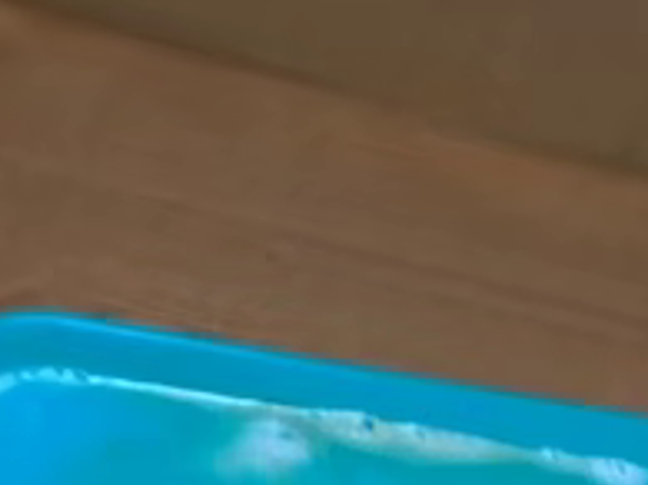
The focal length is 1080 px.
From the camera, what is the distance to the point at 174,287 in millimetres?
420

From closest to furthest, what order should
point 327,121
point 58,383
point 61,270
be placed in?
point 58,383 → point 61,270 → point 327,121

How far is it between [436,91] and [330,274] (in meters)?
0.21

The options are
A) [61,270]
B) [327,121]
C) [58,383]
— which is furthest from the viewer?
[327,121]

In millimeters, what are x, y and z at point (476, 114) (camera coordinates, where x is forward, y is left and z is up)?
(654, -84, 72)

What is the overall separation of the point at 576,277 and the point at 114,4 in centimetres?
28.3

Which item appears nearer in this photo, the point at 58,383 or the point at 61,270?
the point at 58,383

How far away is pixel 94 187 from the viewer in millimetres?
460

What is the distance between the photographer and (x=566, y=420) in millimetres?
419

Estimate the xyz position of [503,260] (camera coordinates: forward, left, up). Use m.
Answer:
(0.533, -0.081, -0.010)

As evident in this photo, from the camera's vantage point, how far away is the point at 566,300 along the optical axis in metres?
0.52

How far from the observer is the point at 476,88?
2.116ft

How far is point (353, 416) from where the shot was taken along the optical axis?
0.39 metres

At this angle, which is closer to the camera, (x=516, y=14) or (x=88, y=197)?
(x=88, y=197)

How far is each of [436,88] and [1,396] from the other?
37.7 cm

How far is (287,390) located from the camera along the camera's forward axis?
37.8cm

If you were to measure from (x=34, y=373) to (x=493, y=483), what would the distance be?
16.2cm

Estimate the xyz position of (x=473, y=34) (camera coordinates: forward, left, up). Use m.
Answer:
(0.626, -0.078, 0.112)

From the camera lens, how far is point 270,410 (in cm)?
37.3

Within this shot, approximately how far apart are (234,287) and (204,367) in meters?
0.07

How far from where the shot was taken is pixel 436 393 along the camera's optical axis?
402 millimetres

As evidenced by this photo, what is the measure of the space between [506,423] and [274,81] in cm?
27.8
